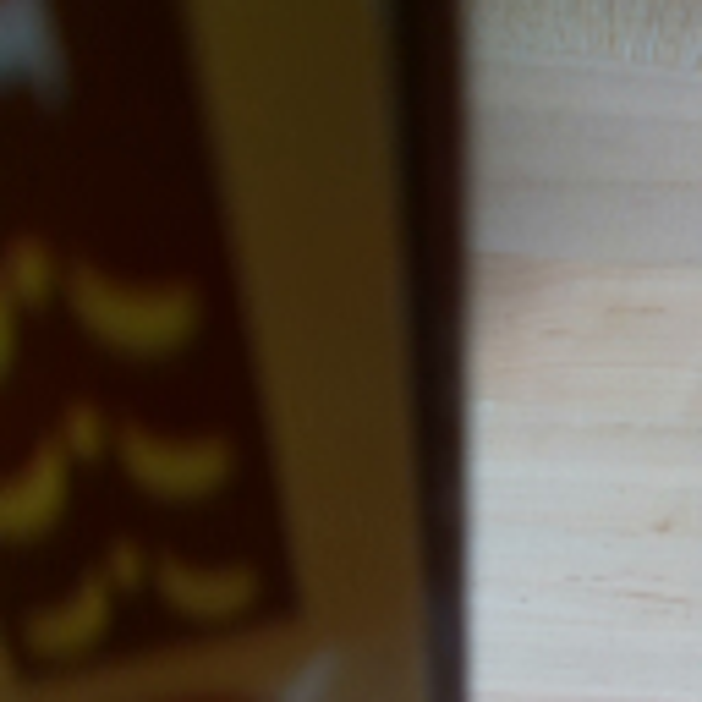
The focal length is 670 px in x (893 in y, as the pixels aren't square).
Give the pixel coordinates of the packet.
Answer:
[139,414]

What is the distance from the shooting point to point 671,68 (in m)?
0.156

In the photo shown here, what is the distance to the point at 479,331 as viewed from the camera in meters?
0.187

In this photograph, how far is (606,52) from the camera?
15.4 cm

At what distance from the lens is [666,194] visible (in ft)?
0.556

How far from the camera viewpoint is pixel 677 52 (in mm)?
154

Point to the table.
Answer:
(589,359)
